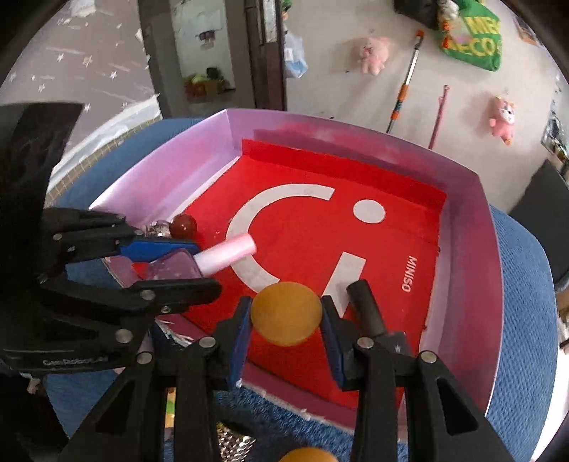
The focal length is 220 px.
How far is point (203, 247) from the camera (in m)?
0.191
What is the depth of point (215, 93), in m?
3.228
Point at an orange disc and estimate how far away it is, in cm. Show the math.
Pixel: (285, 310)
Edge pixels: (262, 336), (309, 288)
Span in pixels = √((309 - 262)² + (336 - 288)²) = 67 px
Real span ≈ 3.5 cm
Distance from the camera = focal length · real span / span in pixels = 220 · 3.5 / 67 = 11.5 cm
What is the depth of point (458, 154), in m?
0.852
